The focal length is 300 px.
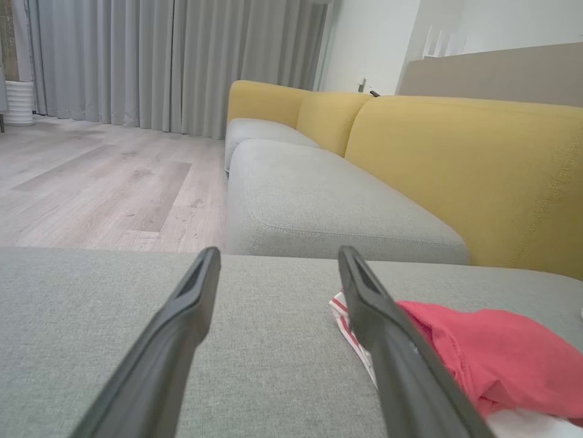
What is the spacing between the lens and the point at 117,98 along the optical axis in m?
3.157

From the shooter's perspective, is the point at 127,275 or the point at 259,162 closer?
the point at 127,275

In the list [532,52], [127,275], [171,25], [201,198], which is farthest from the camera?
[171,25]

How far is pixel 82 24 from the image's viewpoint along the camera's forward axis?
284.4cm

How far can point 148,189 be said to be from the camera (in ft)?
5.175

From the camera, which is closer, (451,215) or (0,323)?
(0,323)

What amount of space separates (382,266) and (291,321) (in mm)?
217

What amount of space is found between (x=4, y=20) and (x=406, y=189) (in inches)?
128.02

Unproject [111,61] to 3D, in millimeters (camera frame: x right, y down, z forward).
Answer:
(-1884, -1648, 3017)

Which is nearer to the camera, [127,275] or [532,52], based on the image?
[127,275]

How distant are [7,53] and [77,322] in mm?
3285

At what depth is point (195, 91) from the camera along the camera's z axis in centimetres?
329.6

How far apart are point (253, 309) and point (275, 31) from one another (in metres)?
3.637

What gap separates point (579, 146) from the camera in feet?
1.994

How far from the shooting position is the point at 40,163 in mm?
1653

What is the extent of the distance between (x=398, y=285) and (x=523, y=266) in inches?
19.80

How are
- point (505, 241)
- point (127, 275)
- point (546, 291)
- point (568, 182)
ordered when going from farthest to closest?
point (505, 241)
point (568, 182)
point (546, 291)
point (127, 275)

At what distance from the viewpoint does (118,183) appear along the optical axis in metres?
1.578

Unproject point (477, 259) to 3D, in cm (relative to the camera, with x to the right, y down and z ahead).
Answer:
(46.7, 10.2, 75.4)

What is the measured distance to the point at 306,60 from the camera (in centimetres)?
342.1

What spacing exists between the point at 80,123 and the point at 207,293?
12.346 ft

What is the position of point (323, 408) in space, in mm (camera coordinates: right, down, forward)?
(22, 129, 196)

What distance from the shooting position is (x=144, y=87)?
317.1 centimetres
